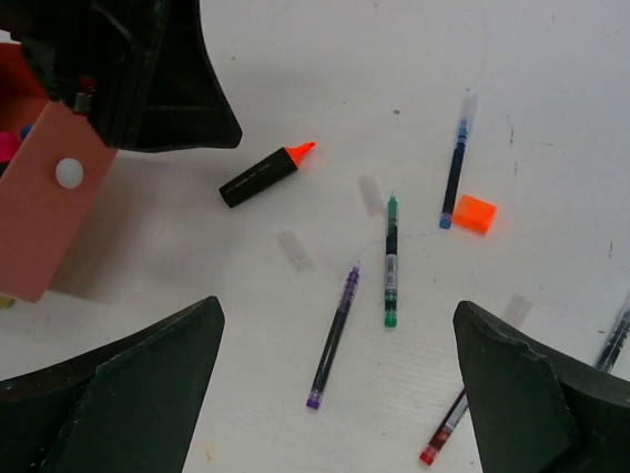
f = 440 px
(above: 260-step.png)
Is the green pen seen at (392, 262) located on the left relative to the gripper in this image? No.
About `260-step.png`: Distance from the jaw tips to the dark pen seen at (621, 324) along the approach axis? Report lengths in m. Something like 0.084 metres.
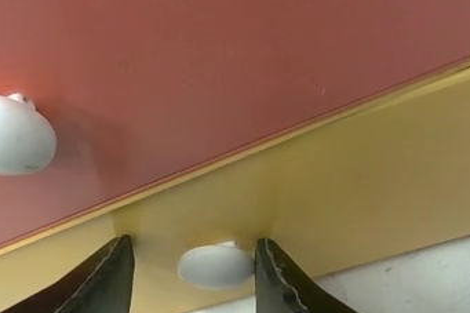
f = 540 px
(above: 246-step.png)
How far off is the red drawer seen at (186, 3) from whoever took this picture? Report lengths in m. Around 0.078 metres.
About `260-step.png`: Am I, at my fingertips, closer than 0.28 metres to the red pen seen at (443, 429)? Yes.
